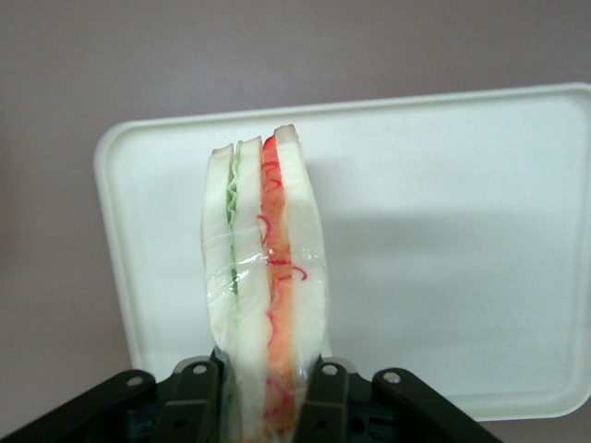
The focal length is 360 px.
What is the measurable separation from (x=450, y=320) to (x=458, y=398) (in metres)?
0.075

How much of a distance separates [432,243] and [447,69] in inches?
5.11

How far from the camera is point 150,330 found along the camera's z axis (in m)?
0.305

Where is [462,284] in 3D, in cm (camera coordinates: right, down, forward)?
(13.3, 4.7, 29.0)

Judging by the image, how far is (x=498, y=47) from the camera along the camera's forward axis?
0.839ft

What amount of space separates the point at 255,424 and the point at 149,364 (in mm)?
239

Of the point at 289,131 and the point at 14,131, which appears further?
the point at 14,131

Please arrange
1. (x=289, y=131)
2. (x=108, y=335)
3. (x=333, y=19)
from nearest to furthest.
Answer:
(x=289, y=131) → (x=333, y=19) → (x=108, y=335)

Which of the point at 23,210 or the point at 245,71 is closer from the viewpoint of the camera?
the point at 245,71

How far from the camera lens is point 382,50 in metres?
0.259

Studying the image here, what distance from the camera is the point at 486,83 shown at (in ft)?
0.855

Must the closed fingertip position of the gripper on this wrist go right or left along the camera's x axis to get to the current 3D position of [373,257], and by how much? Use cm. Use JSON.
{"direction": "right", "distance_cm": 7.2}

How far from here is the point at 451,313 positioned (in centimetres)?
29.5

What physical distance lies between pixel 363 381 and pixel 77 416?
84 millimetres

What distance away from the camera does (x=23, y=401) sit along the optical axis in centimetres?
32.4

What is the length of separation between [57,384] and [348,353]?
26.2 centimetres

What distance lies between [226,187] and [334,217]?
0.461 feet

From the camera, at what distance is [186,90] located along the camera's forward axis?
0.880 ft

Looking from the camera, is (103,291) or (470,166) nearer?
(470,166)

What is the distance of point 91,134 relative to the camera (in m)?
0.277

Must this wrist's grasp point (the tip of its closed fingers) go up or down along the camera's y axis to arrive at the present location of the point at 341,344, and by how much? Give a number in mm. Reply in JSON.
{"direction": "down", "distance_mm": 47}

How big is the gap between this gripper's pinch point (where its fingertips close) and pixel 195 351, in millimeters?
172

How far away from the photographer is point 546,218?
0.911ft

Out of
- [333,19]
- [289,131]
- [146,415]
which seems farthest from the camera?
[333,19]

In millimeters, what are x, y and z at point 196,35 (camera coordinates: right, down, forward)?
(-74, -140, 261)

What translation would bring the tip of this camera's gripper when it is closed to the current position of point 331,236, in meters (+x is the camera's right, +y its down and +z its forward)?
(0.039, -0.044, 0.120)

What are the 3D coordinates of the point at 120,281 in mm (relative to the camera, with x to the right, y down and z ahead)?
(-149, 46, 298)
